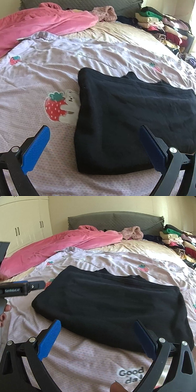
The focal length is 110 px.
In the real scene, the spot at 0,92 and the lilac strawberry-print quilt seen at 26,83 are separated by 3 inches, point to point.
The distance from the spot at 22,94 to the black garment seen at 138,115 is 10 inches.
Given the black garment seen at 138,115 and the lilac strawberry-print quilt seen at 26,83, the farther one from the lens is the lilac strawberry-print quilt.
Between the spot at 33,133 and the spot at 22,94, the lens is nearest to the spot at 33,133.
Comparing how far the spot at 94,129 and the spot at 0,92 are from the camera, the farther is the spot at 0,92.
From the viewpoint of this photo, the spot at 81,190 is 4 inches away.
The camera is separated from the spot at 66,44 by 17 inches.
